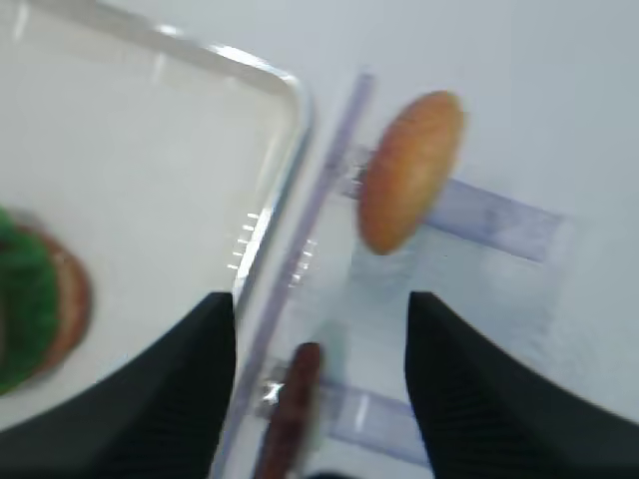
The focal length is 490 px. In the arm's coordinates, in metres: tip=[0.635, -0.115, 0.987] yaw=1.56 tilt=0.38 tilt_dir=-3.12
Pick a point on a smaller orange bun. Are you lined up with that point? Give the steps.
Smaller orange bun: at (411, 165)
Going straight down, the gripper lands at: (321, 262)
Error right in the picture: about 0.041 m
Error up in the picture: about 0.053 m
Picture right, in the arm's axes = (cos(yaw), sin(yaw)) = (cos(1.56), sin(1.56)) = (0.011, 1.000)
Picture up, in the arm's axes = (-sin(yaw), cos(yaw)) = (-1.000, 0.011)
Move = error right * picture right + error up * picture up = 0.041 * (0.011, 1.000) + 0.053 * (-1.000, 0.011) = (-0.053, 0.042) m
Goal = tip + move = (0.635, -0.115) + (-0.053, 0.042) = (0.582, -0.073) m
Distance to move = sqrt((-0.053)^2 + 0.042^2) = 0.068 m
Lined up (within 0.02 m)? 0.068 >= 0.02, so no
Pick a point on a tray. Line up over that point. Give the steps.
Tray: at (152, 144)
Going straight down, the gripper lands at: (321, 262)
Error right in the picture: about -0.110 m
Error up in the picture: about 0.076 m
Picture right, in the arm's axes = (cos(yaw), sin(yaw)) = (cos(1.56), sin(1.56)) = (0.011, 1.000)
Picture up, in the arm's axes = (-sin(yaw), cos(yaw)) = (-1.000, 0.011)
Move = error right * picture right + error up * picture up = -0.110 * (0.011, 1.000) + 0.076 * (-1.000, 0.011) = (-0.077, -0.109) m
Goal = tip + move = (0.635, -0.115) + (-0.077, -0.109) = (0.558, -0.224) m
Distance to move = sqrt((-0.077)^2 + (-0.109)^2) = 0.133 m
Lined up already (within 0.02 m)? 0.133 >= 0.02, so no
